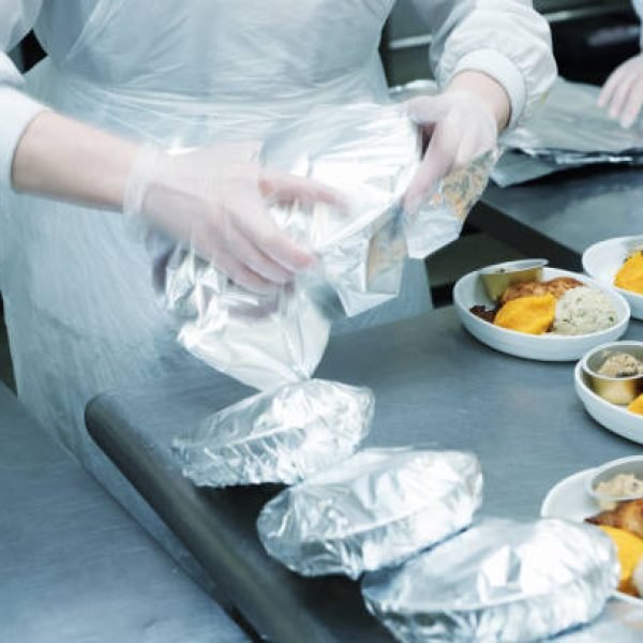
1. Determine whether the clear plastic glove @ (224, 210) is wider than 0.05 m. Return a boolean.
true
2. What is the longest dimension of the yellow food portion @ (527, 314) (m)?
0.06
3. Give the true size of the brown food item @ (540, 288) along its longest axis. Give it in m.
0.08
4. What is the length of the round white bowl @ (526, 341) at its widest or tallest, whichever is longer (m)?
0.16
